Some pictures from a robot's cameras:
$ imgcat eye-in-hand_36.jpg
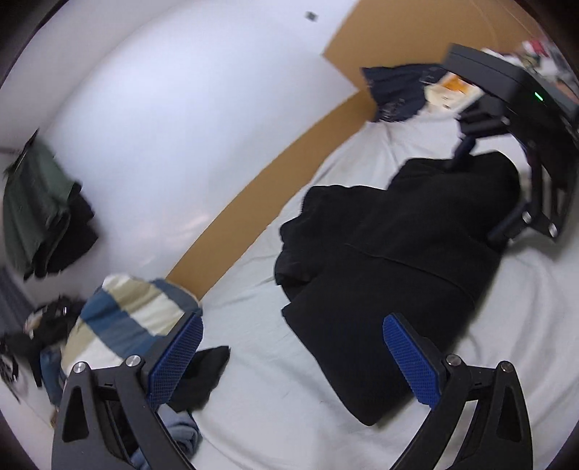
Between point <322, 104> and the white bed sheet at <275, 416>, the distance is 1265 mm.
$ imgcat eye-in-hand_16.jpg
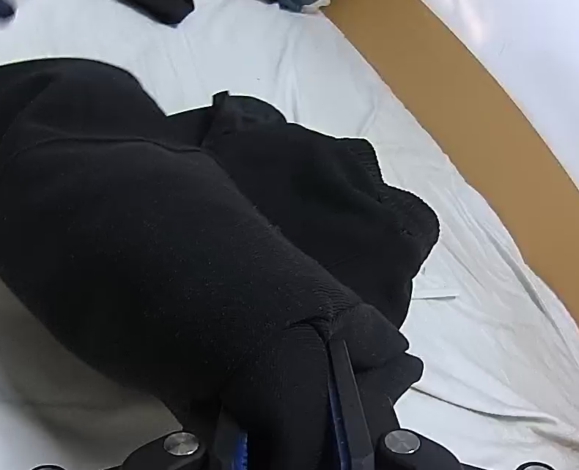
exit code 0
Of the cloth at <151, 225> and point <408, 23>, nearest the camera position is the cloth at <151, 225>.
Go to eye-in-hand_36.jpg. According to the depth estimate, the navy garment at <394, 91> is 766 mm from the camera.
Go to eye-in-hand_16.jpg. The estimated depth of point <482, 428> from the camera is 460 mm.
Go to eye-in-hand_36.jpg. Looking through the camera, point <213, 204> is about 1001 mm away.
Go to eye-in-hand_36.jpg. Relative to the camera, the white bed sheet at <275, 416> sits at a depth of 165 mm.
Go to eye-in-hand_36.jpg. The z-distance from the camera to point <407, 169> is 245 mm.
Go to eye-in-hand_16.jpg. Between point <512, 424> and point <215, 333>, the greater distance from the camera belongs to point <512, 424>.
